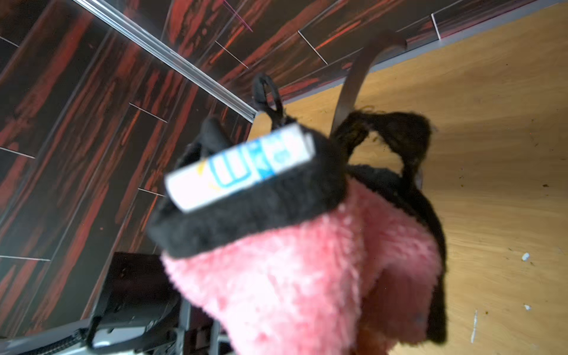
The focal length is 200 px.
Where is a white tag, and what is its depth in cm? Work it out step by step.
Pixel: (240, 165)
Endpoints: (169, 197), (313, 137)
Size in the image = sqrt((313 - 169)^2 + (197 - 137)^2) = 156 px
Physical size: about 3.9 cm
Distance from the camera = focal length * physical size / size in the image = 200 * 3.9 / 156 = 5.0 cm
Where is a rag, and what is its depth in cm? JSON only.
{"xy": [291, 277], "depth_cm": 4.5}
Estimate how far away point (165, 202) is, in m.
0.055
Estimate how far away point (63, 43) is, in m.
0.533
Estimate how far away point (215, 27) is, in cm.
49.7
